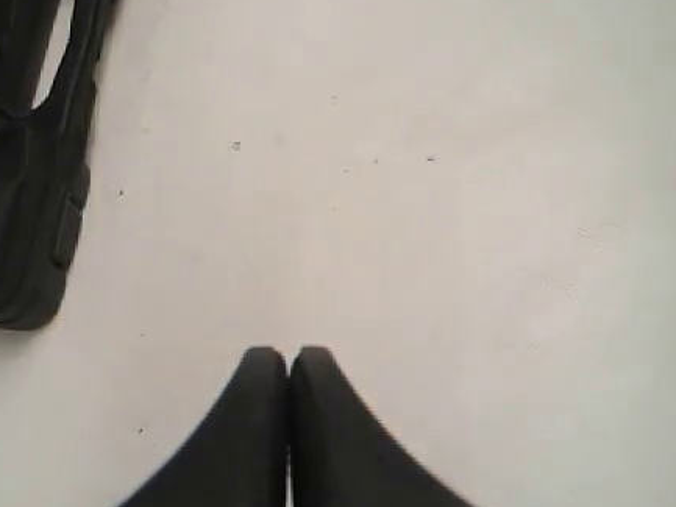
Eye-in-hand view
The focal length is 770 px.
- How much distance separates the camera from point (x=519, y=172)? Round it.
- 33 centimetres.
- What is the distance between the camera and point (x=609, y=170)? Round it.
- 33 centimetres.
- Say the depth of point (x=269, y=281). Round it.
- 33 centimetres.
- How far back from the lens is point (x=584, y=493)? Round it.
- 29 centimetres.
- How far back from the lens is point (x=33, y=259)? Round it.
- 30 centimetres.
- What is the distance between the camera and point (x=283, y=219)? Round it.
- 34 centimetres.
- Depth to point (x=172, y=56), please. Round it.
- 37 centimetres.
